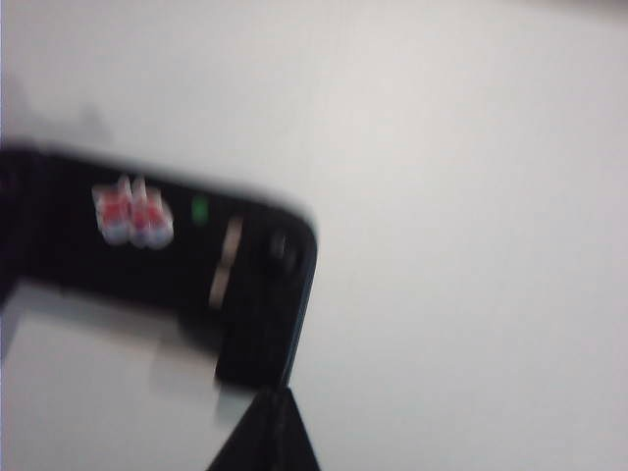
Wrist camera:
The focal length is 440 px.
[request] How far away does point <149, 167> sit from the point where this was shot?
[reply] Its depth is about 11.8 inches.
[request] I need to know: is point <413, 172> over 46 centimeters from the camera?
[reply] Nope.
